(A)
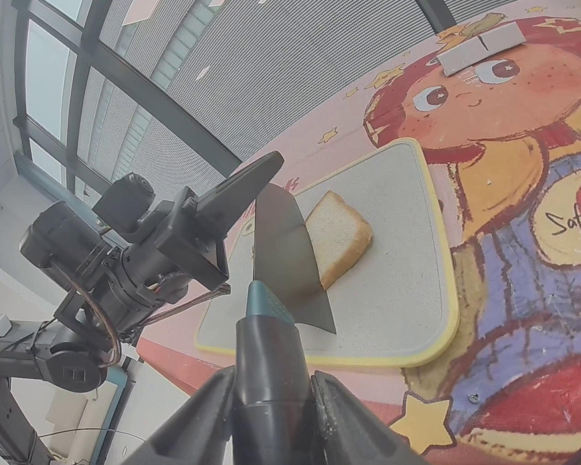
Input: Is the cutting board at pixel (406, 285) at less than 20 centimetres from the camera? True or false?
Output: True
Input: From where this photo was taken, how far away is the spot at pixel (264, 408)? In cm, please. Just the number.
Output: 5.7
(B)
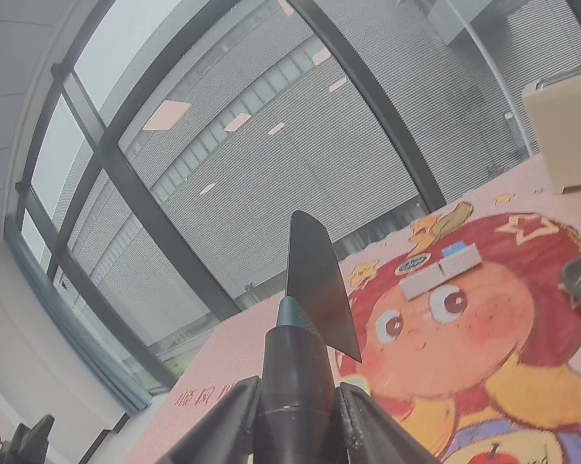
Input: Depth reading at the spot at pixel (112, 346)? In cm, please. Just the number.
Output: 237.0
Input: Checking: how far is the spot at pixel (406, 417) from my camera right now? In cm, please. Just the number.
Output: 16.9
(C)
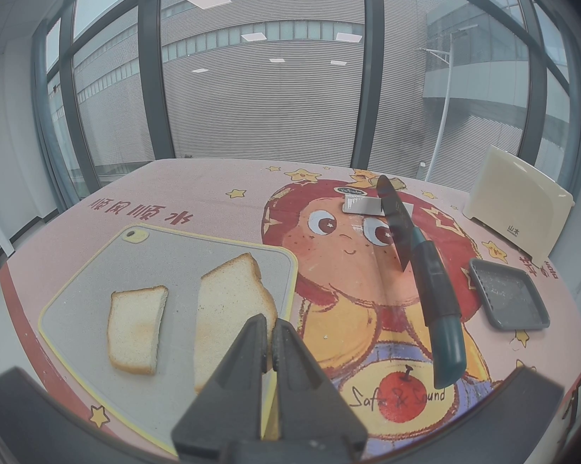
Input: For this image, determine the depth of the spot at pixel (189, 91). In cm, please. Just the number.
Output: 98.6
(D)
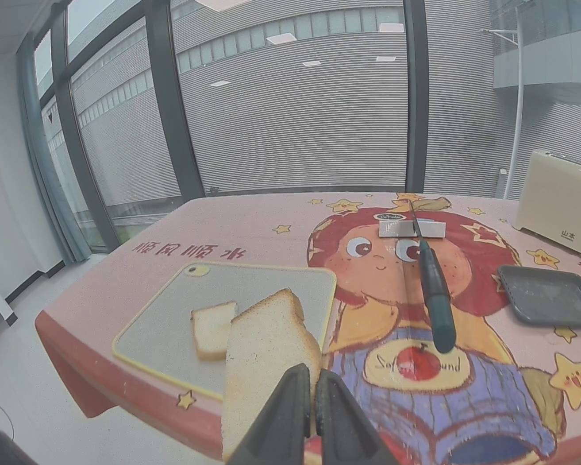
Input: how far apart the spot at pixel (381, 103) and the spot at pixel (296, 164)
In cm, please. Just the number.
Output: 61.2
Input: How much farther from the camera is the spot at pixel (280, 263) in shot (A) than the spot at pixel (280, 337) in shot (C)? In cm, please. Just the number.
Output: 6.8
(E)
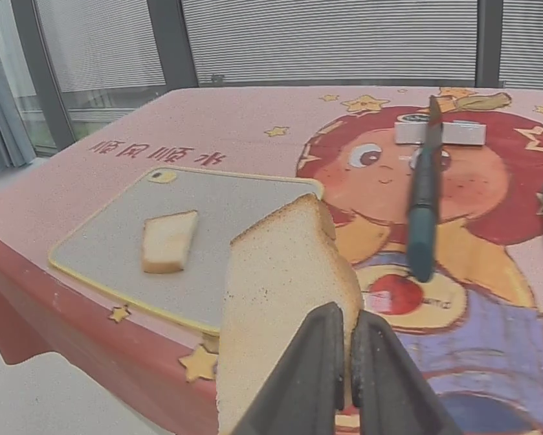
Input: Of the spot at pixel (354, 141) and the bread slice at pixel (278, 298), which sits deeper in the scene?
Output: spot at pixel (354, 141)
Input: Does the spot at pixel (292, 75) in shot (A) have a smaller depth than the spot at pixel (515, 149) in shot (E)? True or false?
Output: False
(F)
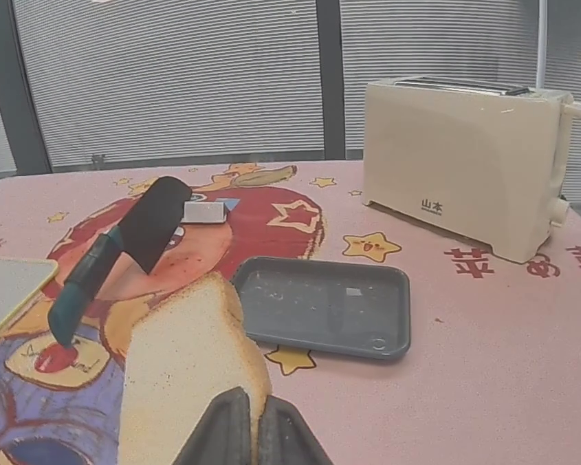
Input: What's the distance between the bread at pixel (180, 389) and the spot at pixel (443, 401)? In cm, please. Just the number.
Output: 18.1
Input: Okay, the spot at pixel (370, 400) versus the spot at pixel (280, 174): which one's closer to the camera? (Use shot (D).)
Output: spot at pixel (370, 400)
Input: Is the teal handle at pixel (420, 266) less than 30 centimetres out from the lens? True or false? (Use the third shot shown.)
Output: True
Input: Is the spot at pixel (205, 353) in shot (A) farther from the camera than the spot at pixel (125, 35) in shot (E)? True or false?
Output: False
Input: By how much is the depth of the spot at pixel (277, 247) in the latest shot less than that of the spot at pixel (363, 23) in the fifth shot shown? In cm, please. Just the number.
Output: 80.3
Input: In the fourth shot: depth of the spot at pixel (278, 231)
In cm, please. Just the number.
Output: 45.0
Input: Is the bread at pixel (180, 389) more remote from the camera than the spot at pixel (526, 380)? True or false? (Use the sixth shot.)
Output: False
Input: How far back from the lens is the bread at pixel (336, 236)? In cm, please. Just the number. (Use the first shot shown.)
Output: 17.0
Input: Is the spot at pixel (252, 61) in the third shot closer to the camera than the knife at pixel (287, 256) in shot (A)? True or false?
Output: False
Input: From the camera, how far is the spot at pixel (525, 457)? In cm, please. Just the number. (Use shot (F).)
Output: 16.6
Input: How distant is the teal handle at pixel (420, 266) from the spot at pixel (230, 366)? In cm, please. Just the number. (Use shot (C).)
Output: 14.3
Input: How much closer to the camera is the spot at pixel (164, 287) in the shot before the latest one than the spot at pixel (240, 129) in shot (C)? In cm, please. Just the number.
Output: 86.3
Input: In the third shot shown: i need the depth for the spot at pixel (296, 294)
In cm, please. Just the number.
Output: 16.3
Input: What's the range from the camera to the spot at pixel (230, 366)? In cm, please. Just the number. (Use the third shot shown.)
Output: 5.6
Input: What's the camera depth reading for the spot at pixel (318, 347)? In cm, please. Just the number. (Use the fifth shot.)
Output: 7.9
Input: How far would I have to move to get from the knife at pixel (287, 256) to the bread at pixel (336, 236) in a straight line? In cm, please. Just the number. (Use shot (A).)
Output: 4.1
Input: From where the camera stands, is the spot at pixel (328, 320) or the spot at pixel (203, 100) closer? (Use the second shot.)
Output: spot at pixel (328, 320)
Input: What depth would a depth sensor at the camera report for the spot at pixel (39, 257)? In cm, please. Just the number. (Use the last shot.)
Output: 39.6
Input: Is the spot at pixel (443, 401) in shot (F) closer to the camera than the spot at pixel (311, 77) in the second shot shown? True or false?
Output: True
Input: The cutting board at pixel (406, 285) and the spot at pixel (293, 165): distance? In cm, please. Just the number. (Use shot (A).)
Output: 30.1
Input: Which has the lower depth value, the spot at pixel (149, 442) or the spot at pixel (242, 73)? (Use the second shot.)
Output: spot at pixel (149, 442)
